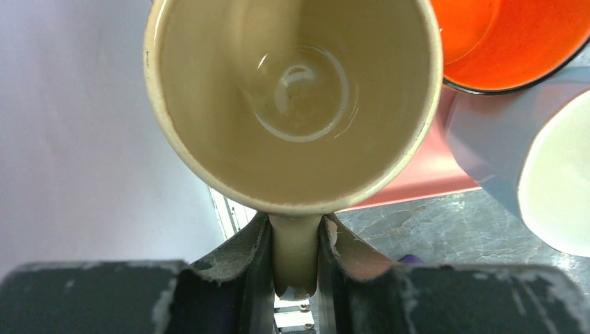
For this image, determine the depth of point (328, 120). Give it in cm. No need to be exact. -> Around 14cm.
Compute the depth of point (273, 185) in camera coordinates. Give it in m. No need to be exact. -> Around 0.10m.
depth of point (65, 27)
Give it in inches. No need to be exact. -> Around 6in.
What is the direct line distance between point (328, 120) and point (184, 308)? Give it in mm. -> Around 116mm.
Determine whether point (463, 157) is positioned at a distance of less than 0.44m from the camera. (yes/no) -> Yes.
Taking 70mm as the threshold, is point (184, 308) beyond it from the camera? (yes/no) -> No.
